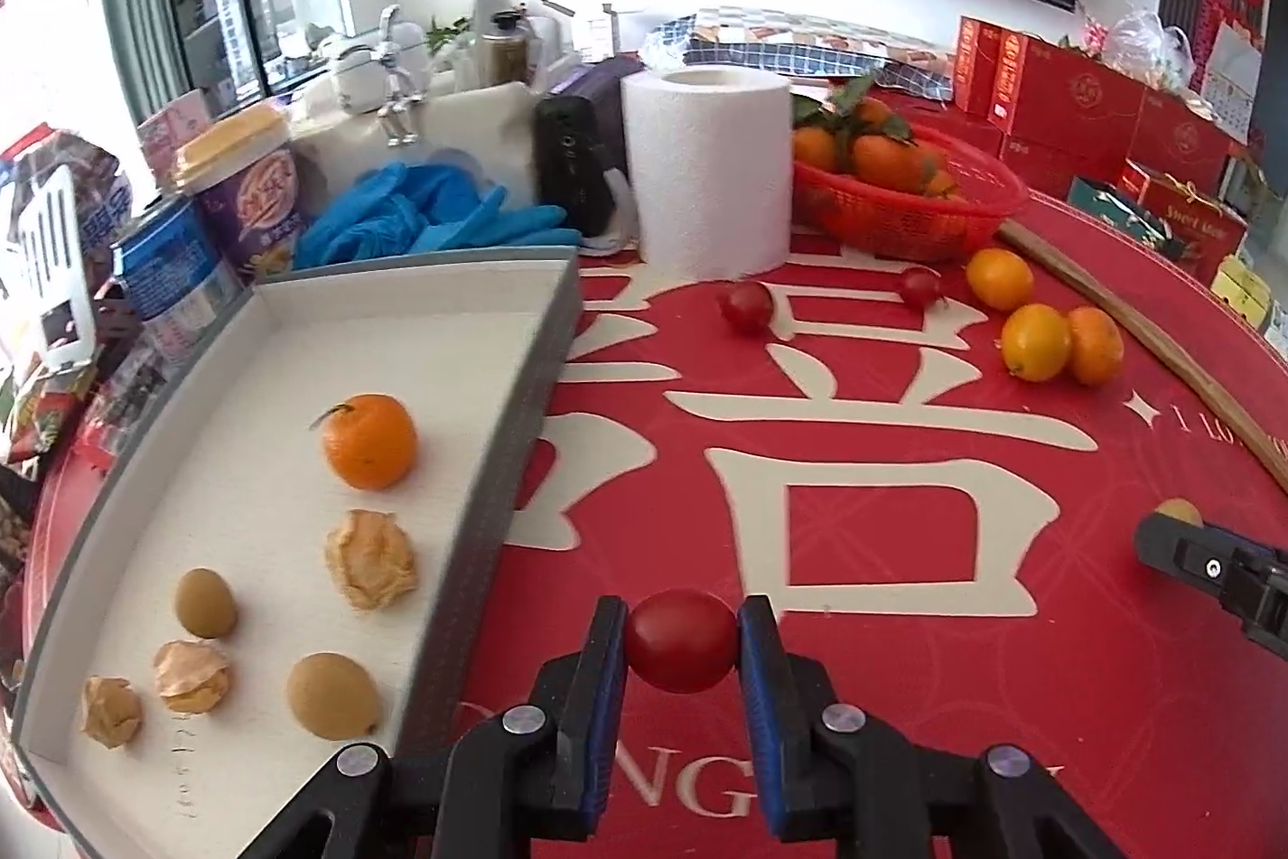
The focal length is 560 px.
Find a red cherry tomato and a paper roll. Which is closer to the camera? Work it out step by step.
Red cherry tomato: pixel (681, 639), depth ≈ 10.3 cm
Paper roll: pixel (711, 165), depth ≈ 22.0 cm
Depths: 10.3 < 22.0
Closer to the camera: red cherry tomato
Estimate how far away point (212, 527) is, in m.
0.175
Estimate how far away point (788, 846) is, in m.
0.116
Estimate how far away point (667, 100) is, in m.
0.198
